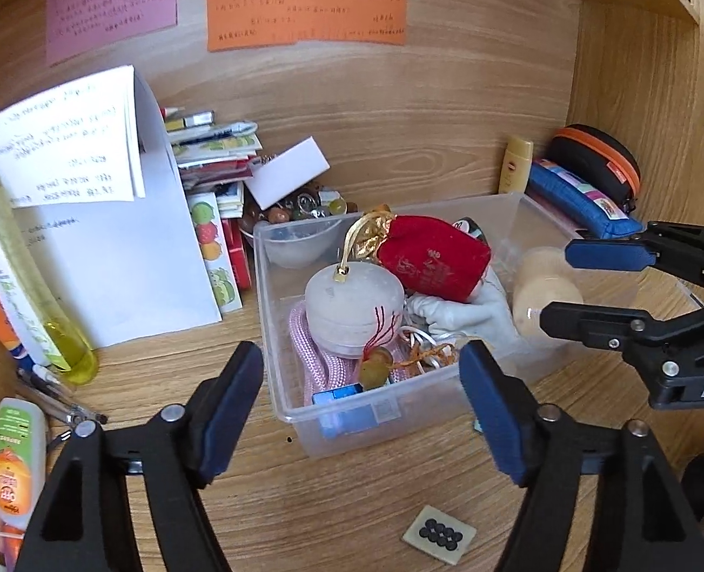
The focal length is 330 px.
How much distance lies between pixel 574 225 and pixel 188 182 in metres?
0.434

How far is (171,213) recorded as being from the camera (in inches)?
7.93

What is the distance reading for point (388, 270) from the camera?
22.3 cm

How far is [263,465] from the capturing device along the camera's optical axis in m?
0.180

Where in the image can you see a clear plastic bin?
(287, 414)

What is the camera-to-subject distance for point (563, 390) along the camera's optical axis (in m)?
0.210

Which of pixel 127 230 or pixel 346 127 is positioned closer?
pixel 127 230

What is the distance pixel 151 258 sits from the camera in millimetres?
216

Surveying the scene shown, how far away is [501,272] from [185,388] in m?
0.310

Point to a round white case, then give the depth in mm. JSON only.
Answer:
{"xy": [355, 303], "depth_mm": 205}

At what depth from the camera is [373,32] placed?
0.271 m

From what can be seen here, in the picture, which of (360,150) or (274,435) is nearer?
(274,435)

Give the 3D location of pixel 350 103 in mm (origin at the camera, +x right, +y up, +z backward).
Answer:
(-3, 194, -318)

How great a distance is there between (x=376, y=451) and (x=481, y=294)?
12.5cm

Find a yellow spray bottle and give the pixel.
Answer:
(17, 268)

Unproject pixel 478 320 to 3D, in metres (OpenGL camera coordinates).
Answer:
(0.083, -0.023, -0.208)

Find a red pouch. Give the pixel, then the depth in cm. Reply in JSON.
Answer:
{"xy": [436, 257], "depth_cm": 19.1}

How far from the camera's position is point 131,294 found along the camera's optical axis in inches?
8.91

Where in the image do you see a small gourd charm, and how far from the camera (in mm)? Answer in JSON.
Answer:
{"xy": [376, 373], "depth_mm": 178}

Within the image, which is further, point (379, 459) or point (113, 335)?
point (113, 335)

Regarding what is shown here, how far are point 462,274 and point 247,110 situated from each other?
25.8cm

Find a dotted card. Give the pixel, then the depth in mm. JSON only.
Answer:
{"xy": [440, 535], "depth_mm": 132}

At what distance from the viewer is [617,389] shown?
201mm
